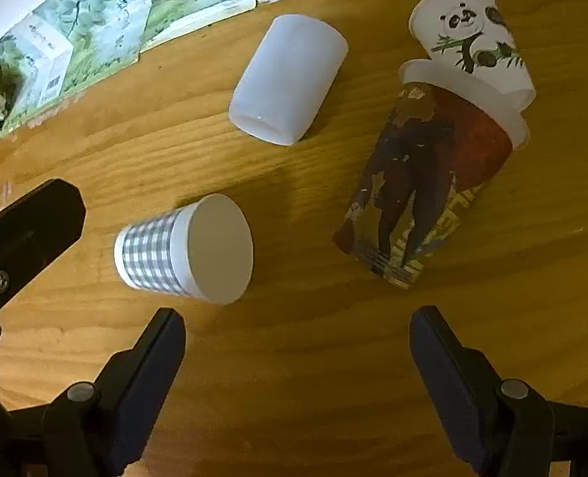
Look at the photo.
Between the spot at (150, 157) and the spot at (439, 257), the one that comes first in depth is the spot at (439, 257).
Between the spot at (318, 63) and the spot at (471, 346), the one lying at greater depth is the spot at (318, 63).
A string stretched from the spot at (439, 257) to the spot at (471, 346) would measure 0.062 m.
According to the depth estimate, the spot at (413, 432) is 0.215 m from the camera.
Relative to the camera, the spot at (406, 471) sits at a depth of 0.210 m.
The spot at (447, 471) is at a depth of 0.201 m.
